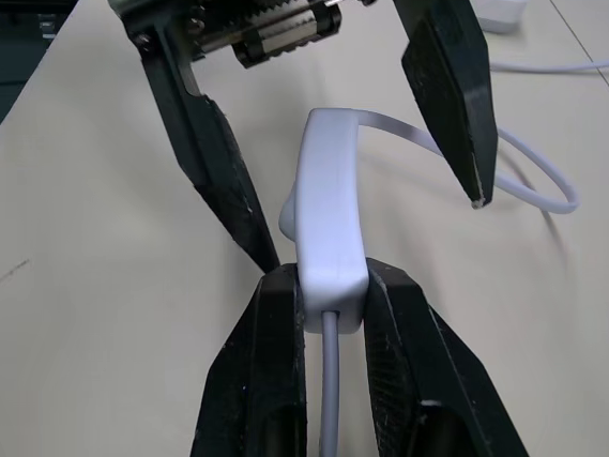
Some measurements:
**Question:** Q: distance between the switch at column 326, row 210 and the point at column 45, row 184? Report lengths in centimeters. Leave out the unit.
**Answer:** 17.6

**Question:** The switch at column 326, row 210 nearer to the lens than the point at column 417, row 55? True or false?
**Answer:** True.

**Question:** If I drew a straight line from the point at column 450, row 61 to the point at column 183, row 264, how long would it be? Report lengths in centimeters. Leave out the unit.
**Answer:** 13.4

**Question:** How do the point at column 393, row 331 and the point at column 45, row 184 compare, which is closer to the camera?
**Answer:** point at column 393, row 331

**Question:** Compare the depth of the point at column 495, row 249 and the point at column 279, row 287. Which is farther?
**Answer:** point at column 495, row 249

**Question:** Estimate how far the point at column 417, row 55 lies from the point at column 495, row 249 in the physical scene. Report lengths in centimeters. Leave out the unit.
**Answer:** 12.5

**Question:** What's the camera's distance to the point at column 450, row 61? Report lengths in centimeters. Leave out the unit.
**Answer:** 10.9

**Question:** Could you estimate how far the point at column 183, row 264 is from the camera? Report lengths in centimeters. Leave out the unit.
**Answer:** 18.7

